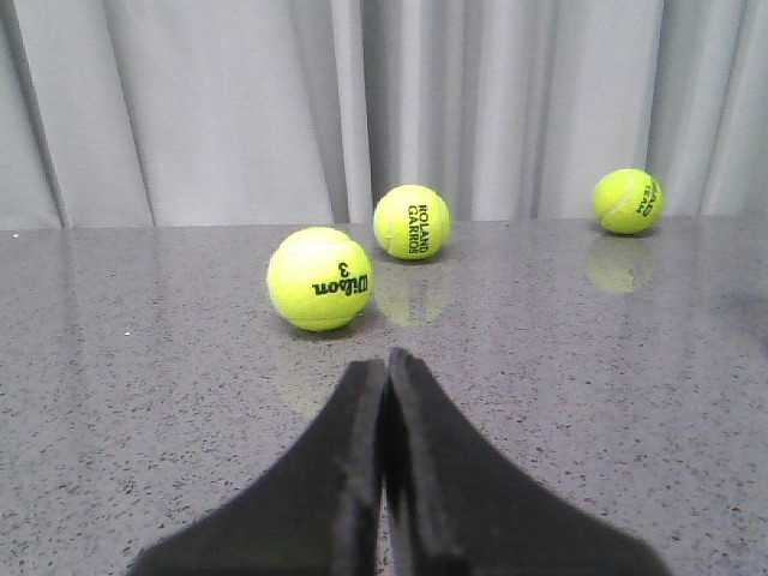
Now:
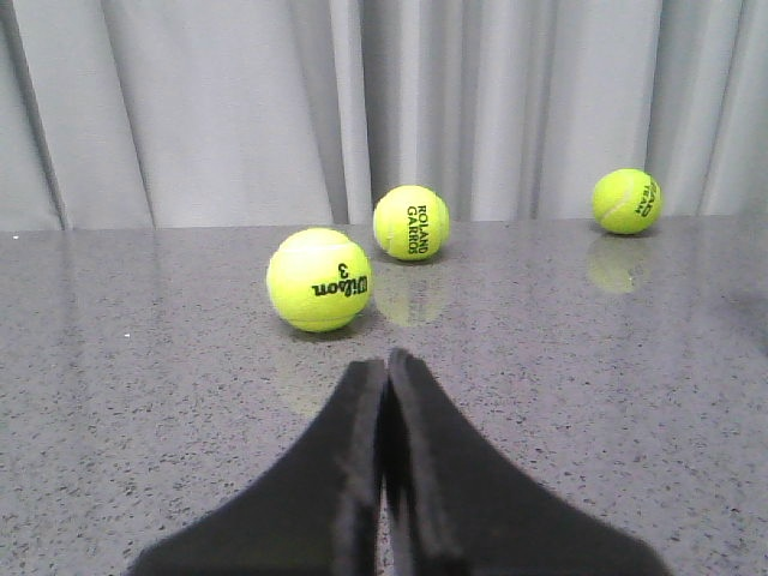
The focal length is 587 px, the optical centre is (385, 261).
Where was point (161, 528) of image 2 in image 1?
[160, 527]
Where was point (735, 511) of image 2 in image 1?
[735, 511]
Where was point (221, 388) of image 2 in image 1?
[221, 386]
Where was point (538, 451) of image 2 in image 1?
[538, 450]
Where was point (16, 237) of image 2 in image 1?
[16, 235]
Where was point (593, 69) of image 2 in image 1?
[594, 68]
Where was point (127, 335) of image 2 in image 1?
[127, 333]
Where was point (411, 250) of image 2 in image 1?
[411, 249]
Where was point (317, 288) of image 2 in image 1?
[317, 287]
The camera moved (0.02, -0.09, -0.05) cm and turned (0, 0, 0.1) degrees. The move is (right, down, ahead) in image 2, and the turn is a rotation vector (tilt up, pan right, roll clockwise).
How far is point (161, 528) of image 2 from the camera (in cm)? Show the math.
Same point in image 1: (160, 527)
Lens distortion: small
Without the rotation = (160, 527) rotated by (0, 0, -0.1) degrees = (160, 527)
Shift in x = 160 - 161 = -1 px, too small to triangulate
Estimated depth ~ 22.9 cm
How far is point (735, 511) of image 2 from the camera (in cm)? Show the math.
Same point in image 1: (735, 511)
Lens distortion: small
Without the rotation = (735, 511) rotated by (0, 0, -0.1) degrees = (735, 510)
Shift in y = 510 - 511 = -1 px, too small to triangulate
Estimated depth ~ 23.1 cm
